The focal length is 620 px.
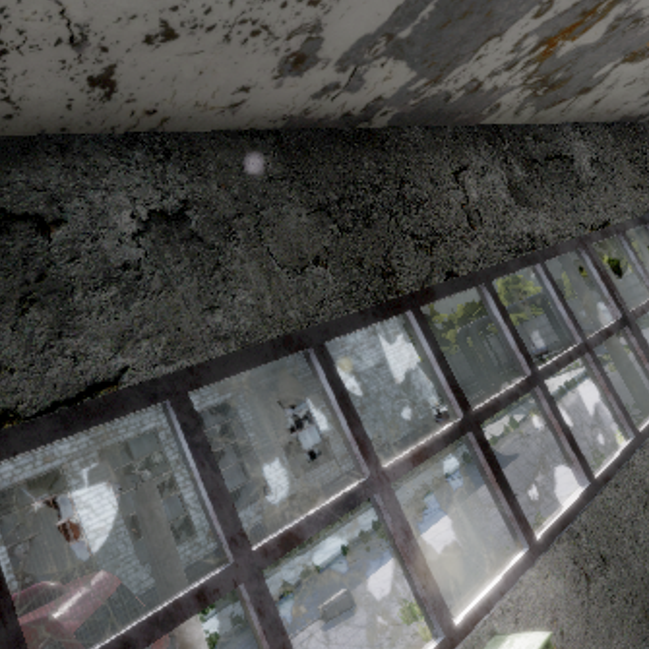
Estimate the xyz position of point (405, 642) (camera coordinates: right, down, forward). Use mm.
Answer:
(1507, 5916, 12227)

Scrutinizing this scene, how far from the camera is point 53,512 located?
4204 centimetres

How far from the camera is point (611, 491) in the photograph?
649 cm

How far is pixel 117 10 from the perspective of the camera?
3240 millimetres

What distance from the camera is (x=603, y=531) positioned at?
614cm

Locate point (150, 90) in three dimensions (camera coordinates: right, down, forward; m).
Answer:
(-1.19, -1.60, 4.06)

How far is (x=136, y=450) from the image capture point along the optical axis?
46.0m

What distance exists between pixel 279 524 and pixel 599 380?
20.7 m

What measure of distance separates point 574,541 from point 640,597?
96cm

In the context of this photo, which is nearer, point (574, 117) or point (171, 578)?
point (171, 578)

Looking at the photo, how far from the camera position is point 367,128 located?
250 inches

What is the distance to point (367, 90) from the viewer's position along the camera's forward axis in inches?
218

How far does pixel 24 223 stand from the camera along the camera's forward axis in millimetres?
3708

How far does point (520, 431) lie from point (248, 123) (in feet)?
79.2

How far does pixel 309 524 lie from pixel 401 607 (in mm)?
11060

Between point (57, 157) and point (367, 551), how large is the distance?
1793 centimetres

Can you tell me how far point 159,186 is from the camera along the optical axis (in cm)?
444

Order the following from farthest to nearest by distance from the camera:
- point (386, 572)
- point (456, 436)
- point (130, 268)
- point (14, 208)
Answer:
point (386, 572) → point (456, 436) → point (130, 268) → point (14, 208)

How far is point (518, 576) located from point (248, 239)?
11.4ft

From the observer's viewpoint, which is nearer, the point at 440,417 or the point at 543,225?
the point at 543,225

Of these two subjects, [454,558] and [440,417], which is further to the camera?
[440,417]

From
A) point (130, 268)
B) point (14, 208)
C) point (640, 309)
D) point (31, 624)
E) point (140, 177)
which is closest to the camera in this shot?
point (14, 208)

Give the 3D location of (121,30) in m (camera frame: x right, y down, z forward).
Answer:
(-1.17, -1.70, 3.40)
